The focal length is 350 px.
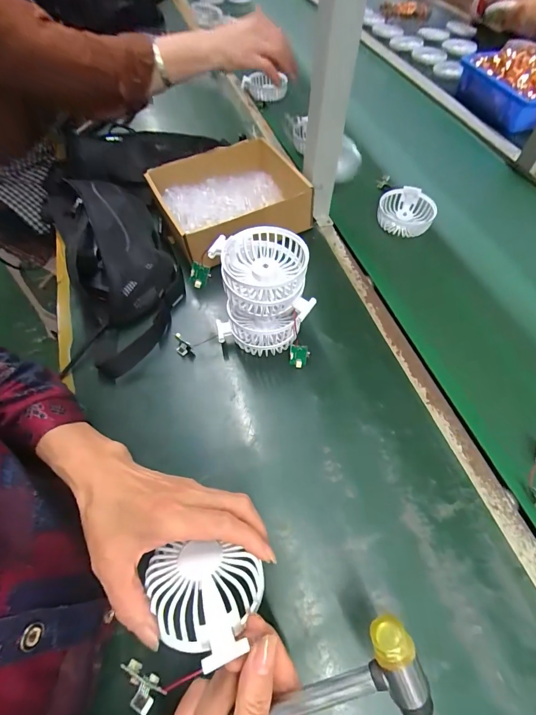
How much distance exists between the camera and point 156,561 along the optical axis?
0.263 metres

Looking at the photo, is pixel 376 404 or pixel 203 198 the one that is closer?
pixel 376 404

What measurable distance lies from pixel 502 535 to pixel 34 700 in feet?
1.283

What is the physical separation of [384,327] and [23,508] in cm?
42.2

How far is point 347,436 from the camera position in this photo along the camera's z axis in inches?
15.08

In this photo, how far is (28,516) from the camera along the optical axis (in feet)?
0.839

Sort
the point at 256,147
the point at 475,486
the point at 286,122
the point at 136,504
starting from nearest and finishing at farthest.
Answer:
the point at 136,504 < the point at 475,486 < the point at 256,147 < the point at 286,122

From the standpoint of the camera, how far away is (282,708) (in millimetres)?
218

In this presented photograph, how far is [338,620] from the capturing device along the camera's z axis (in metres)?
0.303

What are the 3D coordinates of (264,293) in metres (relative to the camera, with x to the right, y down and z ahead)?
(-0.003, -0.068, 0.368)

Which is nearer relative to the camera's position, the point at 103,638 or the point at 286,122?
the point at 103,638

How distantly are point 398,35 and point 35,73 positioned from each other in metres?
0.911

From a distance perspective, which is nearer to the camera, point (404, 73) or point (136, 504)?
point (136, 504)

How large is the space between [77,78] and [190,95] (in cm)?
23.1

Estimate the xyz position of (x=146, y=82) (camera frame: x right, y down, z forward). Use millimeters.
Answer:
(-188, -425, 537)

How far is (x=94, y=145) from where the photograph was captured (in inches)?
22.71

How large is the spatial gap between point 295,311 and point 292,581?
271 mm

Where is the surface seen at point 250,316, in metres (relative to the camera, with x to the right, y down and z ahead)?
(-0.021, -0.049, 0.414)

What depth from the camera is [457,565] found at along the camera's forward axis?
1.048 feet

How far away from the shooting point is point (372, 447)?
376mm

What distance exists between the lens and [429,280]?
55.8cm

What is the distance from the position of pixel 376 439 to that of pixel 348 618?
0.166 m

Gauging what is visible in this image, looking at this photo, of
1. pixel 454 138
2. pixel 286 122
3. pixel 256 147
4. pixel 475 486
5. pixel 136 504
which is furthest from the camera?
pixel 454 138
